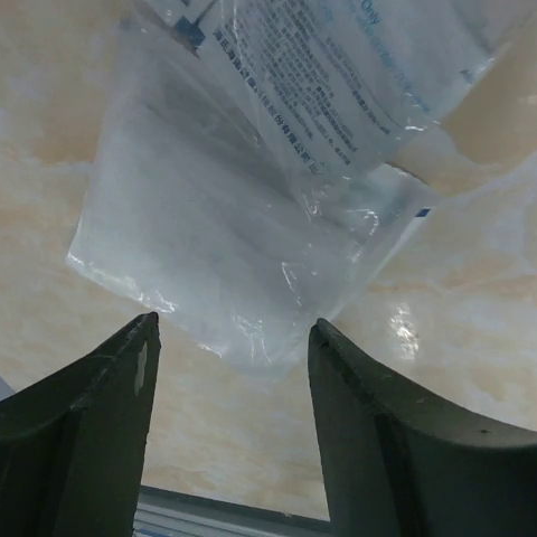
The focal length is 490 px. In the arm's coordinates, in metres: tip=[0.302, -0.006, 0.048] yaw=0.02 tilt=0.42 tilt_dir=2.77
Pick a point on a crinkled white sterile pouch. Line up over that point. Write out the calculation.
Crinkled white sterile pouch: at (199, 241)
Where the gripper would land: (256, 281)
Error right in the picture ≈ -0.020 m
Error up in the picture ≈ 0.012 m
Picture right, in the arm's axes = (cos(yaw), sin(yaw)) = (cos(0.02), sin(0.02)) = (1.000, 0.020)
Picture up, in the arm's axes = (-sin(yaw), cos(yaw)) = (-0.020, 1.000)
Move = error right × picture right + error up × picture up = -0.020 × (1.000, 0.020) + 0.012 × (-0.020, 1.000) = (-0.020, 0.012) m
Goal = tip + move = (0.302, -0.006) + (-0.020, 0.012) = (0.282, 0.006) m
Length of the move = √((-0.020)² + 0.012²) = 0.023 m
Lined up before the move (within 0.02 m)? 0.023 ≥ 0.02, so no
